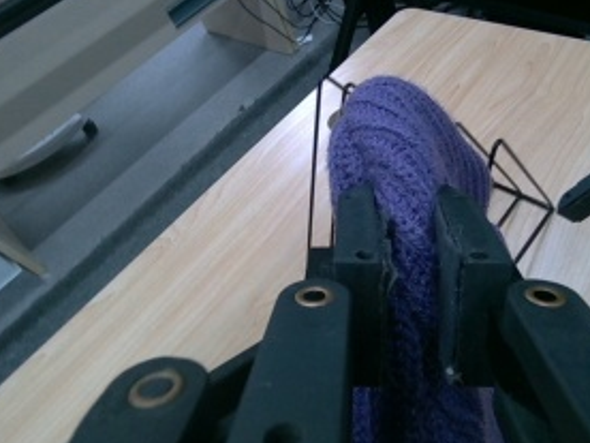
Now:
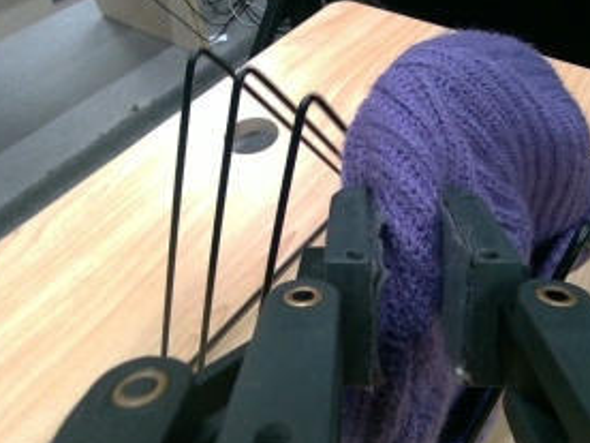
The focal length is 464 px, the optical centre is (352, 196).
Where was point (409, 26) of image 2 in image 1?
[459, 24]
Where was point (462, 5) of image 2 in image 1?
out of view
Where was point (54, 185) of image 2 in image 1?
[187, 176]
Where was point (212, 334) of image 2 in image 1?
hidden
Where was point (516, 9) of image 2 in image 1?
out of view
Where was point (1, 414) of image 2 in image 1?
[221, 288]
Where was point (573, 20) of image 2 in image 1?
out of view
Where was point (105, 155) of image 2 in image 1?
[223, 149]
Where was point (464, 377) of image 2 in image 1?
on the gripper
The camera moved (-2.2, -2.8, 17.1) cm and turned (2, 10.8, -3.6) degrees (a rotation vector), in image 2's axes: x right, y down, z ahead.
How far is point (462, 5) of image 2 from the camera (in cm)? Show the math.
In image 1: out of view, so can't triangulate
Estimated depth ≈ 136.0 cm
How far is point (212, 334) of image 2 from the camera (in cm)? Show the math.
In image 1: hidden, so can't triangulate
Estimated depth ≈ 29.1 cm
